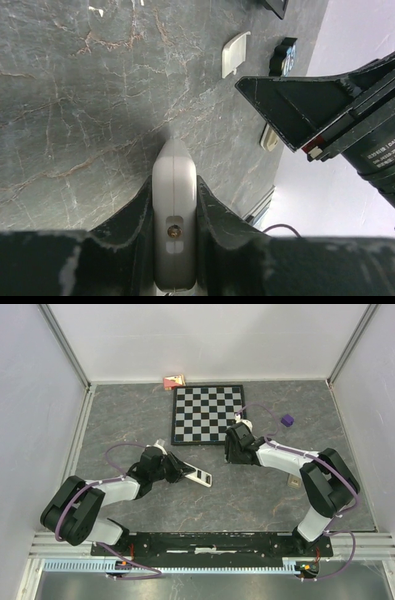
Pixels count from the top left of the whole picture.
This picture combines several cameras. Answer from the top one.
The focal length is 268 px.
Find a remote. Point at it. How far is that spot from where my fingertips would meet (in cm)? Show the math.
Where the fingertips would meet: pixel (176, 182), depth ≈ 14.9 cm
Remote: pixel (174, 209), depth ≈ 9.6 cm
Ahead = object depth - fingertip depth = 9.6 - 14.9 = -5.3 cm
Right of the fingertips ≈ 0.0 cm
Down from the fingertips ≈ 0.3 cm
Distance = sqrt(ahead^2 + right^2 + down^2) = sqrt((-5.3)^2 + 0.0^2 + 0.3^2) = 5.3 cm
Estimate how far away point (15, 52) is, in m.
0.108
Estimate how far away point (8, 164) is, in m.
0.120
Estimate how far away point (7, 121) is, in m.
0.114
